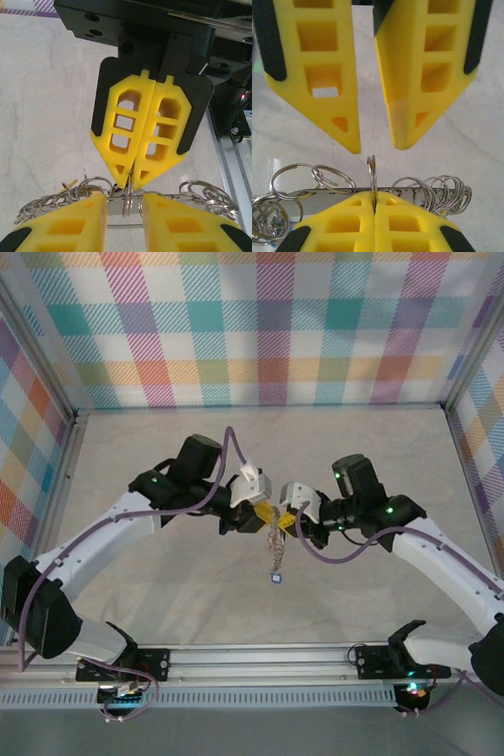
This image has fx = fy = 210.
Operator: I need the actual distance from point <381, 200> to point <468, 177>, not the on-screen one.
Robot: 0.287 meters.
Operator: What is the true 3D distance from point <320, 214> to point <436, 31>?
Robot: 0.073 meters.
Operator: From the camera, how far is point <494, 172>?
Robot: 0.335 meters.
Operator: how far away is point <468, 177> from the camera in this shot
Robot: 0.327 meters.
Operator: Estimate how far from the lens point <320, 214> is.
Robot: 0.071 meters.
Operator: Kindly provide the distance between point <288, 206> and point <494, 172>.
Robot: 0.325 meters.
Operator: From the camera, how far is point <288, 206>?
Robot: 0.116 meters.
